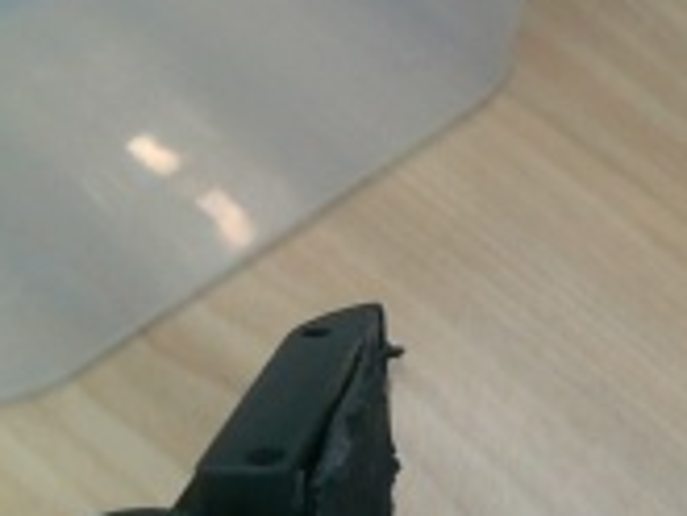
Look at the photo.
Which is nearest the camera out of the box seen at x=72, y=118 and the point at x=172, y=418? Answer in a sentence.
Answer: I'd say the box seen at x=72, y=118.
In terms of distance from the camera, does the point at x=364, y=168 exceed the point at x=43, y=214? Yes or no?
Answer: Yes
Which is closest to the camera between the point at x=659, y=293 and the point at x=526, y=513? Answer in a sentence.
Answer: That would be the point at x=526, y=513.
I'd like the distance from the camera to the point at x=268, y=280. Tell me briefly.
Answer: Estimated at 21.1 cm.
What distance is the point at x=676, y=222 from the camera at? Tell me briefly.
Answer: Roughly 22.4 cm from the viewpoint.
